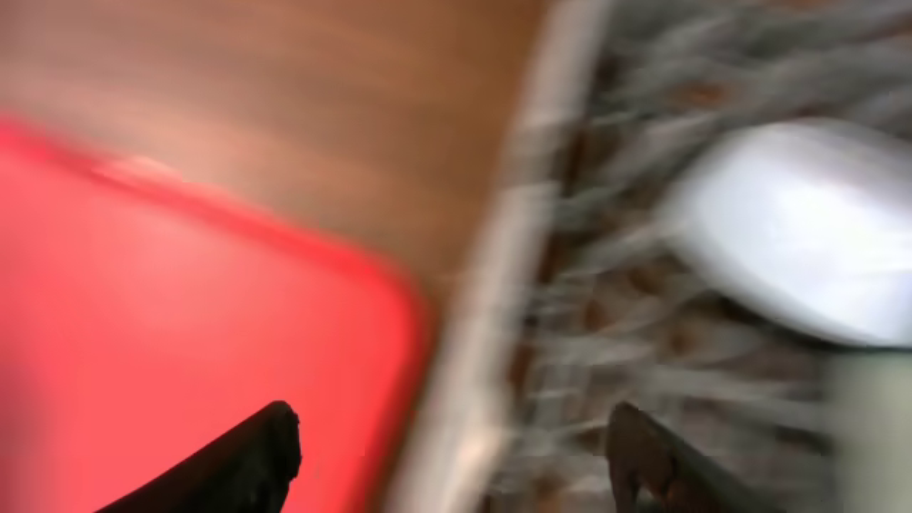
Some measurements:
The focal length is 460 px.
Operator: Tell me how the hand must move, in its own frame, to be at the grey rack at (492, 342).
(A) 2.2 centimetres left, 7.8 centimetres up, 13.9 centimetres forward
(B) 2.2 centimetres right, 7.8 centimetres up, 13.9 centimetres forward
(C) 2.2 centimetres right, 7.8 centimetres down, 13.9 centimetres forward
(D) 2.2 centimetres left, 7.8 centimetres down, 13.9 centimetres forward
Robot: C
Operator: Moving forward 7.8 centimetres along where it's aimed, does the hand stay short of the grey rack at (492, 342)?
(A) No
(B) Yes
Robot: B
